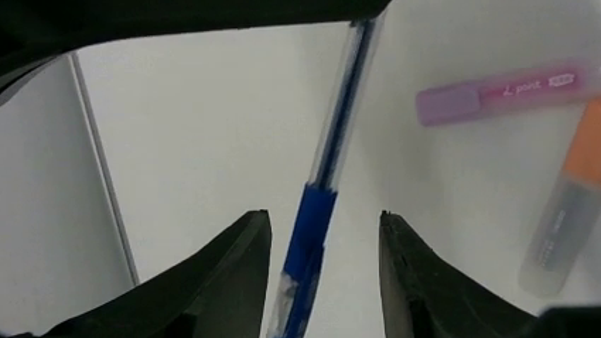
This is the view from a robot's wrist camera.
Query: With x set to the lilac marker at pixel (576,79)'s center column, would img[:, x:] contain the blue pen at pixel (300,277)'s center?
Result: no
Query: Which of the blue pen at pixel (300,277) or the lilac marker at pixel (576,79) survives longer if the picture is cropped downward from its top?
Result: the blue pen
Query: Is it untrue that the lilac marker at pixel (576,79) is not right of the blue pen at pixel (300,277)?
Result: yes
